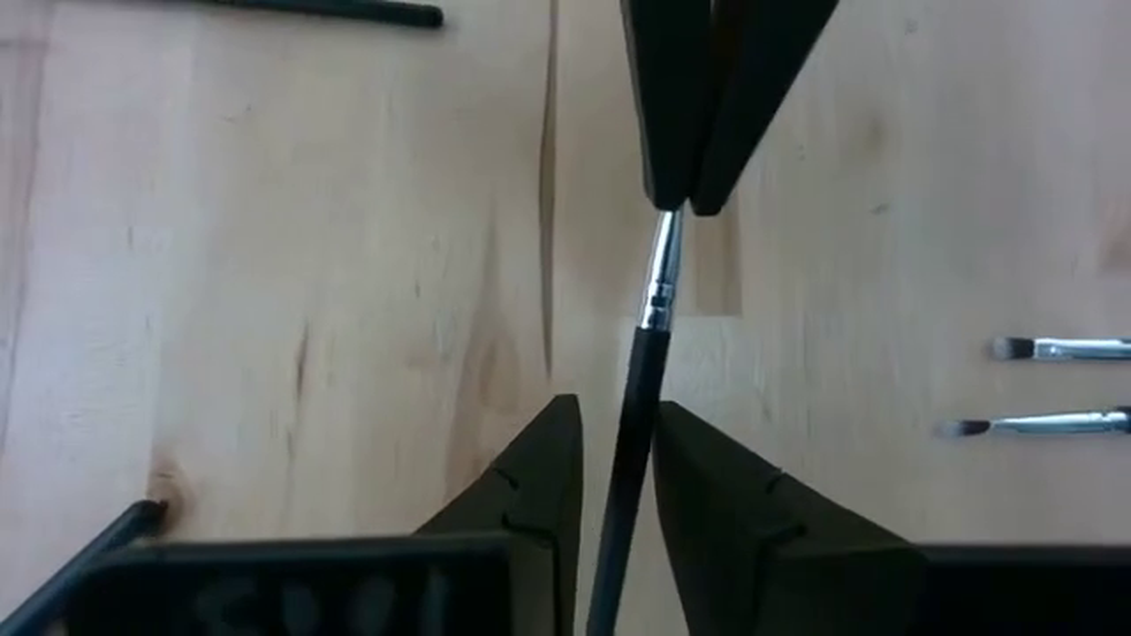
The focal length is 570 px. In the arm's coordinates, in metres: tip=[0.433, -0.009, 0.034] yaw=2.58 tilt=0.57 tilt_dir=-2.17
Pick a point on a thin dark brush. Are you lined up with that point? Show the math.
Thin dark brush: at (633, 389)
Spot straight below the gripper: (614, 427)
Gap right in the image ≈ 0.001 m
Gap up in the image ≈ 0.006 m
Image right, in the arm's axes = (cos(yaw), sin(yaw)) = (cos(2.58), sin(2.58)) = (-0.846, 0.533)
Image up, in the arm's axes = (-sin(yaw), cos(yaw)) = (-0.533, -0.846)
Move = gap right * image right + gap up * image up = 0.001 * (-0.846, 0.533) + 0.006 * (-0.533, -0.846) = (-0.004, -0.005) m
New position = tip + move = (0.433, -0.009) + (-0.004, -0.005) = (0.429, -0.014) m
Distance to move = sqrt((-0.004)^2 + (-0.005)^2) = 0.006 m
Lined up (within 0.02 m)? 0.006 < 0.02, so yes
